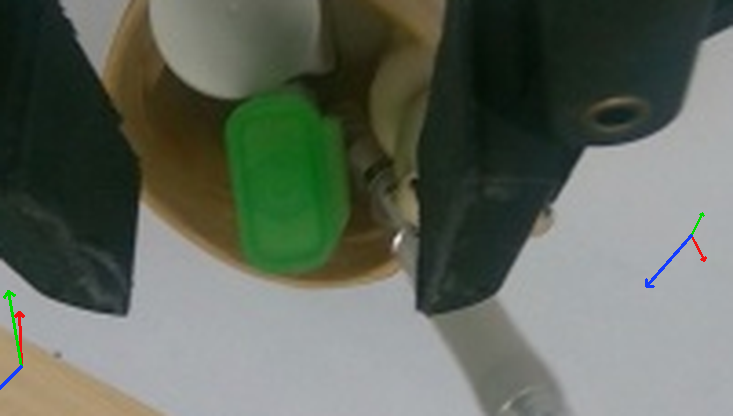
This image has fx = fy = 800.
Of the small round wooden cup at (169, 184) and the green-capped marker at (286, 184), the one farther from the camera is the small round wooden cup.
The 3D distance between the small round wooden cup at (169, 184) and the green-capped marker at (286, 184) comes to 5.8 cm.
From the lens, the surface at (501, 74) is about 7.5 cm away.
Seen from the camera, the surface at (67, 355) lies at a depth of 28.2 cm.
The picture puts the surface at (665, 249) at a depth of 26.6 cm.
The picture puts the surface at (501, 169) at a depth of 7.2 cm.
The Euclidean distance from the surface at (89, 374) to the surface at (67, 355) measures 1.1 cm.
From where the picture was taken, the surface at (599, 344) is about 28.5 cm away.
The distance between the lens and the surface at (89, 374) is 28.5 cm.
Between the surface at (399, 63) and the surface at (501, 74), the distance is 8.0 cm.
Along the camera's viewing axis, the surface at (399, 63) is 15.4 cm out.
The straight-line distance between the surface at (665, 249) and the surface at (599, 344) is 4.3 cm.
